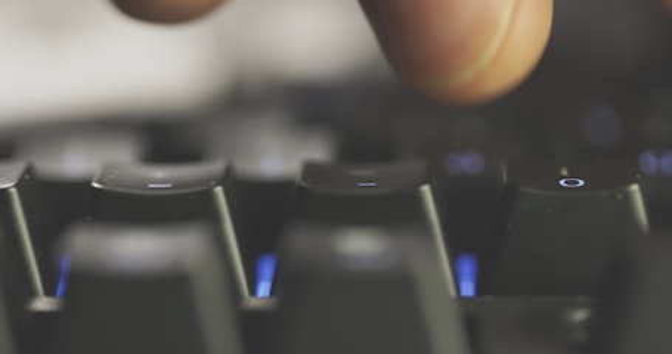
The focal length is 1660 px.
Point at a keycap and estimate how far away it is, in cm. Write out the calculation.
Position in the image: (561, 227)
Edge pixels: (480, 286), (635, 176)
Size in pixels = sqrt((635 - 480)^2 + (286 - 176)^2) = 190 px
Real size: about 1.8 cm
Distance from the camera = focal length * real size / size in pixels = 1660 * 1.8 / 190 = 15.7 cm
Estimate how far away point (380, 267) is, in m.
0.127
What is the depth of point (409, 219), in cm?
15.2
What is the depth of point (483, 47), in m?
0.166
